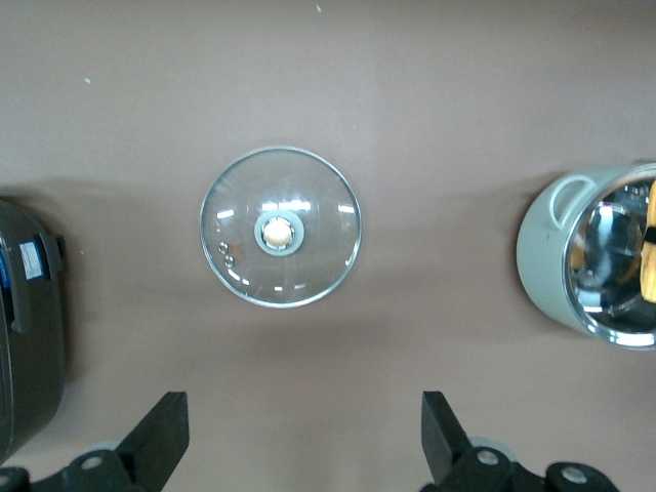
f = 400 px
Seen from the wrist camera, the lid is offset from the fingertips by 0.06 m left.
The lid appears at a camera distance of 0.54 m.
